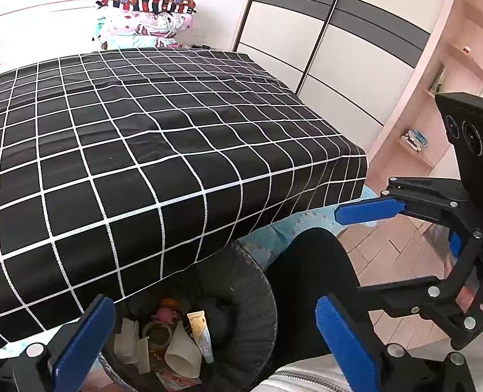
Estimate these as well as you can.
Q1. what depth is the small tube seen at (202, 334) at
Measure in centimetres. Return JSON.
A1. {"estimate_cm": 32.8}

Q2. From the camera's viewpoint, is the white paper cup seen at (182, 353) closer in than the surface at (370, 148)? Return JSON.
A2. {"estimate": true}

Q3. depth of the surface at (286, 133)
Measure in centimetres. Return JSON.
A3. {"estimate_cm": 39.0}

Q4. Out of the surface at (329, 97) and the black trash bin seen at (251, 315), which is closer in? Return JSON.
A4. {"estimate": "black trash bin seen at (251, 315)"}

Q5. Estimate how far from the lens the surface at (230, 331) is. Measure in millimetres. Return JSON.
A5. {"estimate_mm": 335}

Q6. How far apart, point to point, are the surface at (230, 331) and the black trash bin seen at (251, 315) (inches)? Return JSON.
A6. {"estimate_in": 1.6}

